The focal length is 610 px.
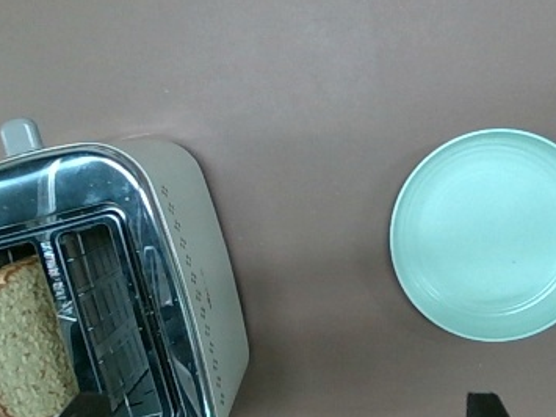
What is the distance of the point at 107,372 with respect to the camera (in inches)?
17.18

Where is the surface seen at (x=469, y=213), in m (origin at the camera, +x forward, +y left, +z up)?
(0.561, -0.181, -0.005)

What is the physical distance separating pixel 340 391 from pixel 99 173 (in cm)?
33.4

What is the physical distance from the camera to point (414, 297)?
1.845ft

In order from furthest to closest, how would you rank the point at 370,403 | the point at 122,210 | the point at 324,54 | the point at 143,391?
the point at 370,403
the point at 324,54
the point at 143,391
the point at 122,210

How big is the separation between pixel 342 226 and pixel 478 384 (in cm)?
20.6

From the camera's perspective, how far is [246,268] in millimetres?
594

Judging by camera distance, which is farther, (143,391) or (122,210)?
(143,391)

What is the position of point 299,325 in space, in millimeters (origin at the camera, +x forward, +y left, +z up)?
(597, -22, -113)

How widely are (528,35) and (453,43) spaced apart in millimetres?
71

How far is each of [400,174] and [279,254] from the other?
138mm

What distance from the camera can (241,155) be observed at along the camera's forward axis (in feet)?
1.90

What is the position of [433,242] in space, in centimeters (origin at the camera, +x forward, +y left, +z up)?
(56.8, -14.7, -3.2)

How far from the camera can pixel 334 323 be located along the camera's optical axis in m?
0.59

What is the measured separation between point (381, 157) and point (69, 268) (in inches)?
11.50

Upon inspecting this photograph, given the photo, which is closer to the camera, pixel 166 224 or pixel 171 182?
pixel 166 224

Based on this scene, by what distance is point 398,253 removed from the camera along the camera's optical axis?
0.56 metres

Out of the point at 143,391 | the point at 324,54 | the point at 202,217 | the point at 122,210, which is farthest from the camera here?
the point at 324,54

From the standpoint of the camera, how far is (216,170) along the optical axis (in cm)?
58.4

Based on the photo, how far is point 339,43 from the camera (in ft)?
1.83

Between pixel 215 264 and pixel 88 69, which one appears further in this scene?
pixel 88 69

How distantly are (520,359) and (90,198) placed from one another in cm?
42.8

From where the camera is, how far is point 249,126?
1.889 ft
